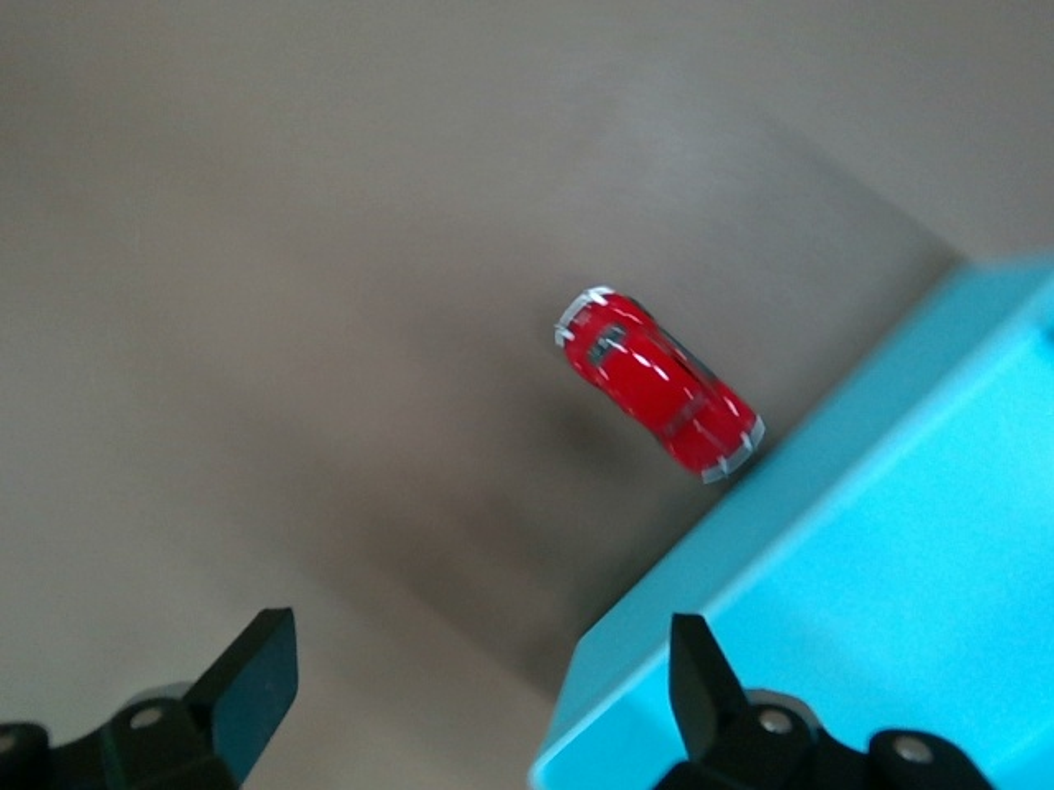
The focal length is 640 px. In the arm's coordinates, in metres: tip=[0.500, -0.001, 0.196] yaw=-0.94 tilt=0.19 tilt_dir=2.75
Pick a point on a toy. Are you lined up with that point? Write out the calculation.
Toy: pixel (613, 341)
Going straight down, the gripper lands at: (566, 428)
Gap right in the image: about 0.026 m
Gap up in the image: about 0.053 m
Image right, in the arm's axes = (cos(yaw), sin(yaw)) = (cos(-0.94), sin(-0.94)) = (0.590, -0.808)
Image up, in the arm's axes = (-sin(yaw), cos(yaw)) = (0.808, 0.590)
Move = gap right * image right + gap up * image up = 0.026 * (0.590, -0.808) + 0.053 * (0.808, 0.590) = (0.058, 0.010) m
Target = tip + move = (0.500, -0.001) + (0.058, 0.010) = (0.558, 0.009) m
Length of the move = sqrt(0.058^2 + 0.010^2) = 0.059 m
Lined up (within 0.02 m)? 0.059 >= 0.02, so no
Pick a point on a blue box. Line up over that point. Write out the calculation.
Blue box: pixel (868, 576)
Going straight down, the gripper lands at: (566, 428)
Gap right in the image: about 0.166 m
Gap up in the image: about -0.079 m
Image right, in the arm's axes = (cos(yaw), sin(yaw)) = (cos(-0.94), sin(-0.94)) = (0.590, -0.808)
Image up, in the arm's axes = (-sin(yaw), cos(yaw)) = (0.808, 0.590)
Move = gap right * image right + gap up * image up = 0.166 * (0.590, -0.808) + (-0.079) * (0.808, 0.590) = (0.034, -0.181) m
Target = tip + move = (0.500, -0.001) + (0.034, -0.181) = (0.534, -0.182) m
Length of the move = sqrt(0.034^2 + (-0.181)^2) = 0.184 m
Lined up before the move (within 0.02 m)? 0.184 >= 0.02, so no
